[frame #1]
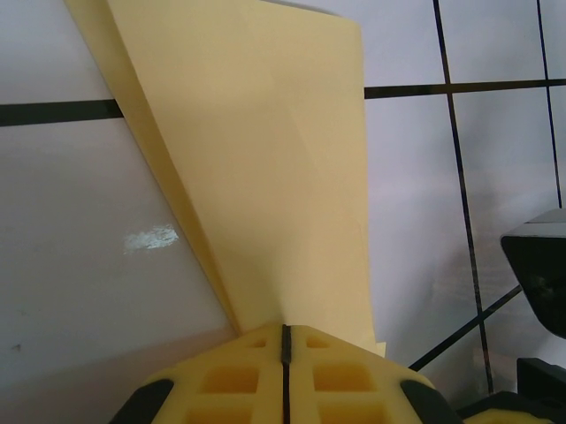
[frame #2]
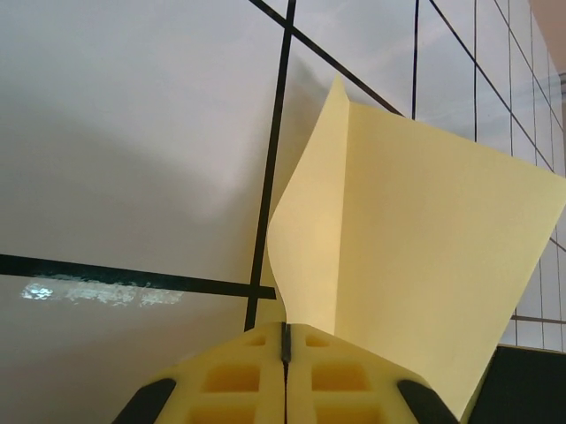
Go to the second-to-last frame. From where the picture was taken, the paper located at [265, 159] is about 0.091 metres away.
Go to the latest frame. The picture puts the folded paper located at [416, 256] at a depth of 0.126 metres.
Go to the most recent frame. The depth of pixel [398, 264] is 0.128 metres.
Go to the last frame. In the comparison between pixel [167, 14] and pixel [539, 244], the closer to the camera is pixel [167, 14].
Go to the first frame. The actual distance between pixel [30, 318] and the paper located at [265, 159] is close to 0.061 metres.
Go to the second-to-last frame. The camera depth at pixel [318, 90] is 0.101 metres.
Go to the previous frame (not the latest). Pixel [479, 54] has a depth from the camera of 0.156 metres.
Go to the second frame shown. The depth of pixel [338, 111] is 0.136 metres.
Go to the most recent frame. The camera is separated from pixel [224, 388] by 0.070 metres.
